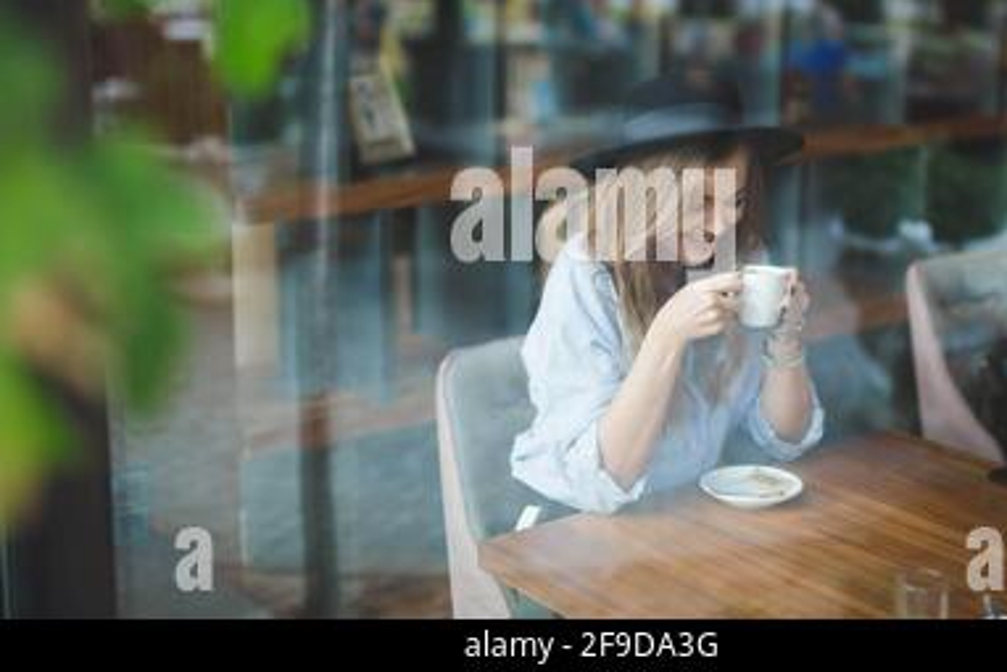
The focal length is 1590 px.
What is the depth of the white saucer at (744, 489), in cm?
216.2
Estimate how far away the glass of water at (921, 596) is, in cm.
182.2
